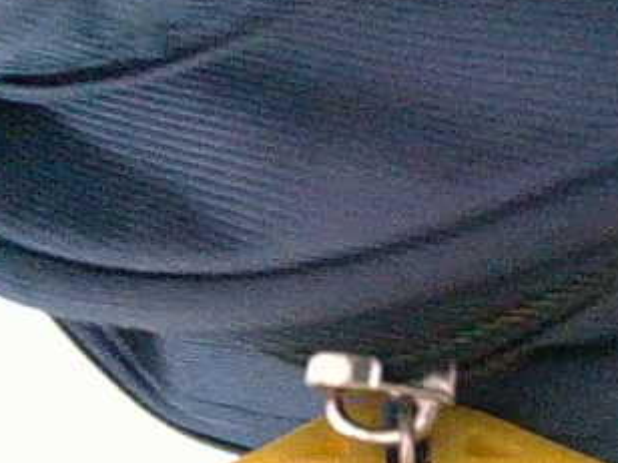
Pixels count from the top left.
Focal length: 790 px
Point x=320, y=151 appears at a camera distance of 3 inches.
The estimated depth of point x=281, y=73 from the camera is 3 inches.
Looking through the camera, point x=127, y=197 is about 4 inches away.
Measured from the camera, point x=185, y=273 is 4 inches away.
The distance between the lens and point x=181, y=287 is 4 inches.
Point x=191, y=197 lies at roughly 4 inches from the camera.
